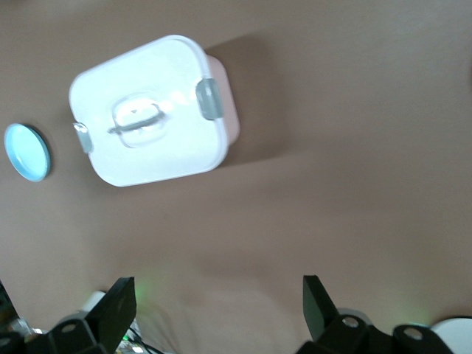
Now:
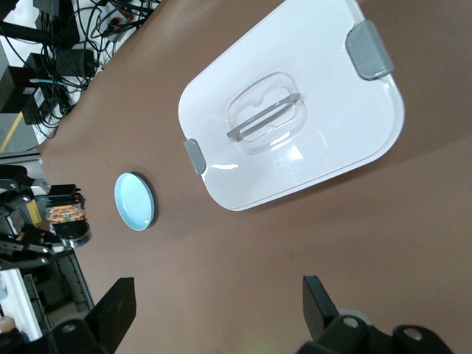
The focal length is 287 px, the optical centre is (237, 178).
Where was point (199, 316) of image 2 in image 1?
[89, 257]
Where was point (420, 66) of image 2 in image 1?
[259, 101]
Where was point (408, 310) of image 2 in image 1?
[235, 259]
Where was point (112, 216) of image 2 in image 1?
[2, 162]
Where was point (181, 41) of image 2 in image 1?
[80, 13]
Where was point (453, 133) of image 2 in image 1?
[272, 152]
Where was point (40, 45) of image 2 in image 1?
out of view
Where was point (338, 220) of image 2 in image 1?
[199, 196]
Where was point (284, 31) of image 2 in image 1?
[156, 63]
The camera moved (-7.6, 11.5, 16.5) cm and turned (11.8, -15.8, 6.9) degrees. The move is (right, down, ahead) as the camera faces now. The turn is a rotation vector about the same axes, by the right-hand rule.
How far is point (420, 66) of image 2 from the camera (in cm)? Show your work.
Same point in image 1: (259, 101)
Lens distortion: small
With the camera's turn undone = (259, 101) rotated by (-11.8, 15.8, -6.9) degrees = (334, 153)
Disparity in y = 153 - 66 = 87 px
Pixels from centre = 153 - 178 = -25 px
Depth = (focal length · move down - pixels from centre · move ahead) / disparity = (287 · 11.5 - (-25) · 16.5) / 87 = (3300.5 - (-412.5)) / 87 = 3713 / 87 = 42.7 cm
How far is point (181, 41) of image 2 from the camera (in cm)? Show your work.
Same point in image 1: (80, 13)
Lens distortion: small
With the camera's turn undone = (80, 13) rotated by (-11.8, 15.8, -6.9) degrees = (168, 108)
Disparity in y = 108 - 41 = 67 px
Pixels from centre = 108 - 178 = -70 px
Depth = (focal length · move down - pixels from centre · move ahead) / disparity = (287 · 11.5 - (-70) · 16.5) / 67 = (3300.5 - (-1155)) / 67 = 4455.5 / 67 = 66.5 cm
